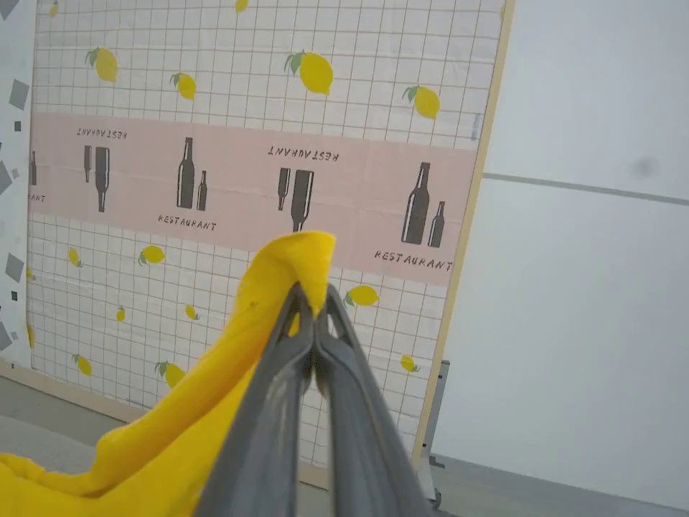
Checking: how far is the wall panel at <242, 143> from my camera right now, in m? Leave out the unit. 0.848
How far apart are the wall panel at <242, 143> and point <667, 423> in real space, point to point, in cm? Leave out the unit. 124.8
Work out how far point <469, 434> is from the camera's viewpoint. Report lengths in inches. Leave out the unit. 39.6
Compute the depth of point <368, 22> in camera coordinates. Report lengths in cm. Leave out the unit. 78.6
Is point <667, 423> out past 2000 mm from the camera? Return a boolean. False
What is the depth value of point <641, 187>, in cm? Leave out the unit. 88.6
